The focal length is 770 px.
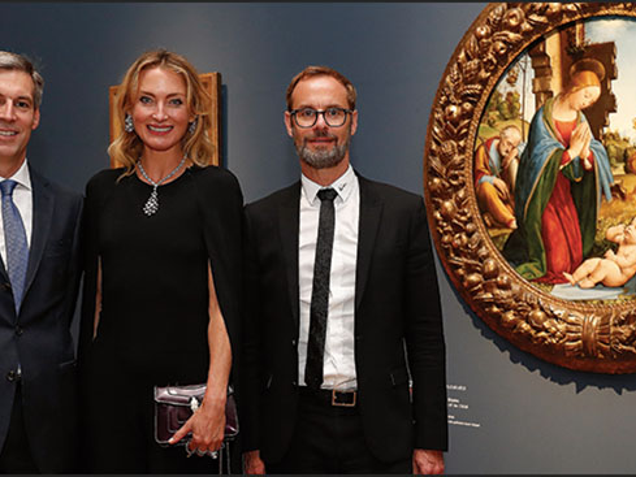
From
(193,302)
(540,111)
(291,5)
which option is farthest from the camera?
(291,5)

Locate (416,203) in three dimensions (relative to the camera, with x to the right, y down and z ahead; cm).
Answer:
(31, -11, 242)

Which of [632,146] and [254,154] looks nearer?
[632,146]

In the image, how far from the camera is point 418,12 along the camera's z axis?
304 cm

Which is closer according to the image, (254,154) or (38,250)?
(38,250)

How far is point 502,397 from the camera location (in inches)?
113

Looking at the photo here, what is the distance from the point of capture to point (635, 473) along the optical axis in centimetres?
262

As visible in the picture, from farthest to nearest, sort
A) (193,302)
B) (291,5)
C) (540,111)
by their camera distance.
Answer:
(291,5) → (540,111) → (193,302)

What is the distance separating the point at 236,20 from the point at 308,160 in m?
1.32

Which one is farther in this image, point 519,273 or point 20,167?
point 519,273

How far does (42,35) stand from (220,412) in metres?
2.64

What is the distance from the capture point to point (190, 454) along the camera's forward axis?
2.18m

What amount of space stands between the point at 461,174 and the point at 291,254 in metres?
0.86

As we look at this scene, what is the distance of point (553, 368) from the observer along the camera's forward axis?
2758 mm

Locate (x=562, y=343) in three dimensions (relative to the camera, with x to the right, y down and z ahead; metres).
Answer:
(0.85, 0.36, 2.66)

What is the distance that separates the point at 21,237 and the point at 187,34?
1.63 m

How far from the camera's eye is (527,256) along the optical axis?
2.77 meters

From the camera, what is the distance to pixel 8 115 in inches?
89.5

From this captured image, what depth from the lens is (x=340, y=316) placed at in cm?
232

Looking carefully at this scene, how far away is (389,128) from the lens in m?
3.09

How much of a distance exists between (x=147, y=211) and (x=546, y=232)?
140cm

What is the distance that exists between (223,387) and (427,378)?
2.06ft

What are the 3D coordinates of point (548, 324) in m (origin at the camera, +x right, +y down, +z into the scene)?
(0.80, 0.30, 2.68)
